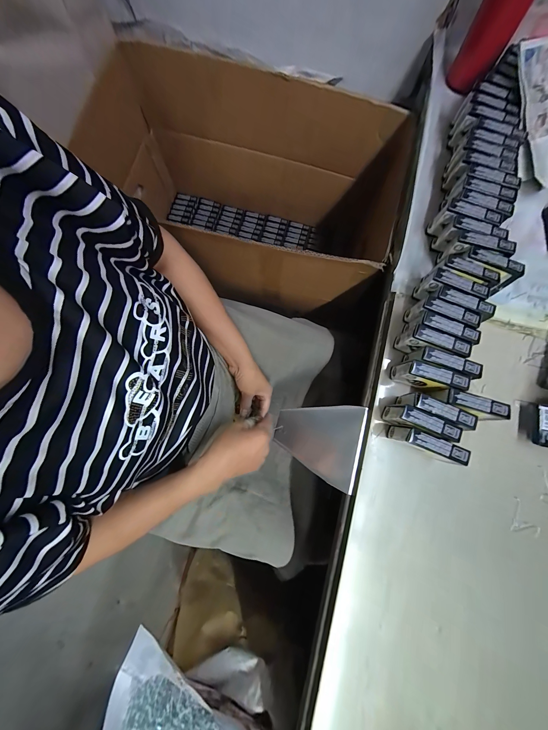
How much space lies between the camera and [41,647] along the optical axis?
3.360 feet

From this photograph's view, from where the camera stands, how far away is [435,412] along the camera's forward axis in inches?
11.77

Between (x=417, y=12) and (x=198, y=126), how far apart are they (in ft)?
1.509

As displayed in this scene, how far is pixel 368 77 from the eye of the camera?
0.527 metres

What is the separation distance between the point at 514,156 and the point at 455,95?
0.200 metres

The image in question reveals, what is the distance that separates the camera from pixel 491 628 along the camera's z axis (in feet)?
1.020

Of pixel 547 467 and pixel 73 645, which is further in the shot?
pixel 73 645

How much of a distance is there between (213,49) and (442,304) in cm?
71.5

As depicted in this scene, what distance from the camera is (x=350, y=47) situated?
486mm

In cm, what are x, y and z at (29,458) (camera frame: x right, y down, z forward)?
(-17.9, 6.9, 18.6)

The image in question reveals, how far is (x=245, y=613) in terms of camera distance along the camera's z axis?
1.659 feet

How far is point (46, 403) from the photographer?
19.4 cm

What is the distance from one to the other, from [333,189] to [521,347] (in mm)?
569

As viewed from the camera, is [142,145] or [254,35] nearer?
[254,35]

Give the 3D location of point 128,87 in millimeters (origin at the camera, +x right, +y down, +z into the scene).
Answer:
(-310, -593, 543)

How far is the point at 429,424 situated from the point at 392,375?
80mm

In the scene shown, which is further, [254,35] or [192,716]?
[254,35]

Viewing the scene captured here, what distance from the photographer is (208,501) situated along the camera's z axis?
437 millimetres

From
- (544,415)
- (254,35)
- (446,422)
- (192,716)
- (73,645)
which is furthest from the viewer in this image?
(73,645)

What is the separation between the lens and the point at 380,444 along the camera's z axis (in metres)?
0.353

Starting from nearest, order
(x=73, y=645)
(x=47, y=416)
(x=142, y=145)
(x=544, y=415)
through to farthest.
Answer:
1. (x=47, y=416)
2. (x=544, y=415)
3. (x=142, y=145)
4. (x=73, y=645)

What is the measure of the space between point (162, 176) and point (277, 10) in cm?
43.3

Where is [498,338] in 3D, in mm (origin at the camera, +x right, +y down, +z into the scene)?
(332, -40, 377)
